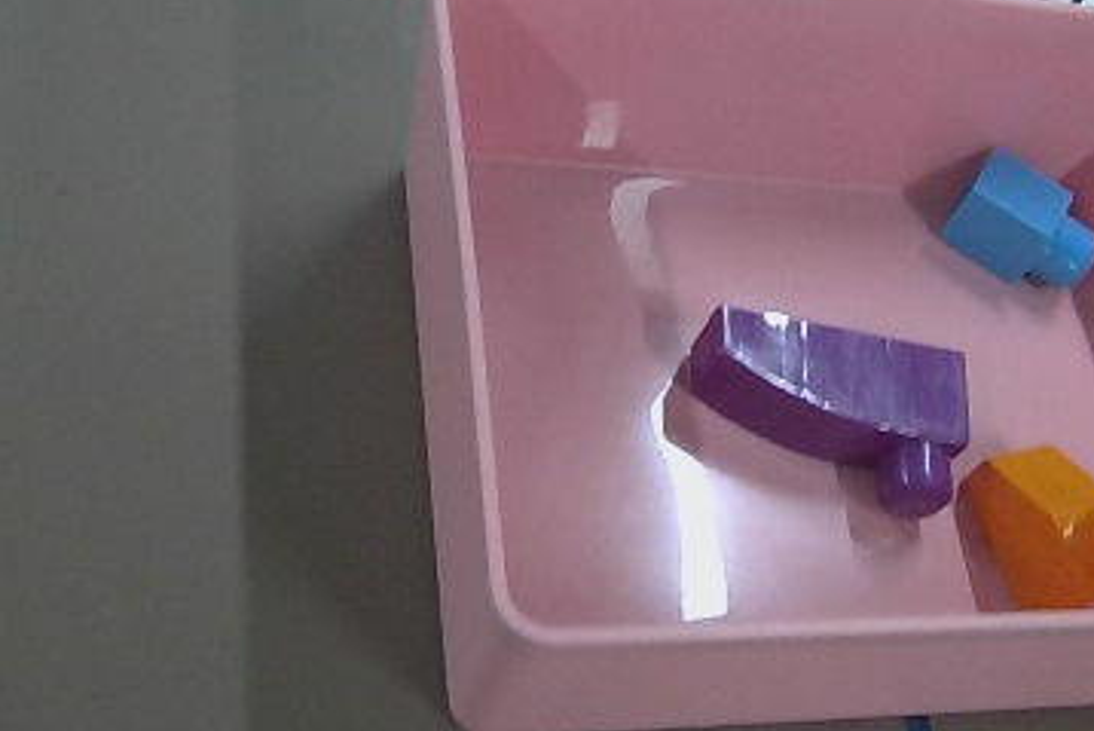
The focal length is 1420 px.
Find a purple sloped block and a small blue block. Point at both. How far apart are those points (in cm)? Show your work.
Purple sloped block: at (829, 393), depth ≈ 49.4 cm
Small blue block: at (1013, 224), depth ≈ 57.0 cm
Offset across the image ≈ 10.9 cm
Depth offset = 57.0 - 49.4 = 7.6 cm
Distance = √(offset across the image² + depth offset²) = √(10.9² + 7.6²) = 13.3 cm
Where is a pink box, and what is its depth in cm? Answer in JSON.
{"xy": [661, 139], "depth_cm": 55.0}
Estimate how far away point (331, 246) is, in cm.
50.4
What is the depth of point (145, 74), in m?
0.519
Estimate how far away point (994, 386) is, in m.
0.562
